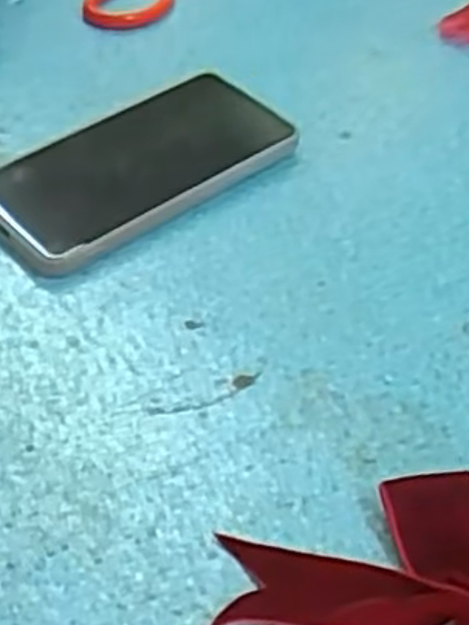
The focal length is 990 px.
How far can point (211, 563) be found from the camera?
0.36m

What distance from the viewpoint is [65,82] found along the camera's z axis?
558mm

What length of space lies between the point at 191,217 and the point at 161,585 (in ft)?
0.65

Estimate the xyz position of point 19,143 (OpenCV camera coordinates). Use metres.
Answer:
(-0.114, -0.089, 0.522)

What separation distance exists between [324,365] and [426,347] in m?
0.05

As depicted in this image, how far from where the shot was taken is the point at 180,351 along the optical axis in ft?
1.41

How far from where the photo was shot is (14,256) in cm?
46.1

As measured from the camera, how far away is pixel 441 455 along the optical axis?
1.323ft

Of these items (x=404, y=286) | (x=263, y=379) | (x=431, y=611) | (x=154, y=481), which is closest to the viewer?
(x=431, y=611)

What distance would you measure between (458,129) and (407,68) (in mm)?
65

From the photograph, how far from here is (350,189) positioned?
0.52 metres

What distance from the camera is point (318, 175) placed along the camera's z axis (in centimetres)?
52.2

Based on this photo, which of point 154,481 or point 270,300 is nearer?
point 154,481

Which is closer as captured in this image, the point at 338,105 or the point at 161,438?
the point at 161,438

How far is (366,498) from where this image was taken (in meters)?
0.39

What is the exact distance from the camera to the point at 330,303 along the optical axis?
0.46 metres

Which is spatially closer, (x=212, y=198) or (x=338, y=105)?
(x=212, y=198)

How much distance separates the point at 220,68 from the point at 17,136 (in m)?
0.12

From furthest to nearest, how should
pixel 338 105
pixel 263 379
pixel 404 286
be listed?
pixel 338 105 > pixel 404 286 > pixel 263 379

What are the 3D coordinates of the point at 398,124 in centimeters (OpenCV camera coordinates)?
(9.0, -10.4, 55.8)

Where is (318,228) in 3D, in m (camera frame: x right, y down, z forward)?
(0.041, -0.041, 0.492)

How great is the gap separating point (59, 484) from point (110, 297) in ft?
0.34

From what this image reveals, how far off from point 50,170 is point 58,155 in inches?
0.47
